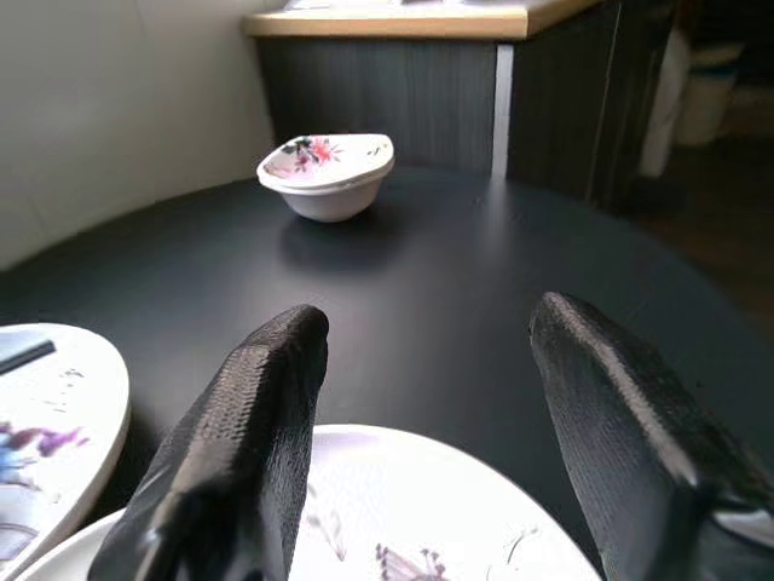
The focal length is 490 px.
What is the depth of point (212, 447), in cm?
5.9
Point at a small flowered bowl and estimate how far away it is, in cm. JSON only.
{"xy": [325, 168], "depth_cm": 53.7}
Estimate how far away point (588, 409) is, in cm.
7.6
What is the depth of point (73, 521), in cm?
20.8
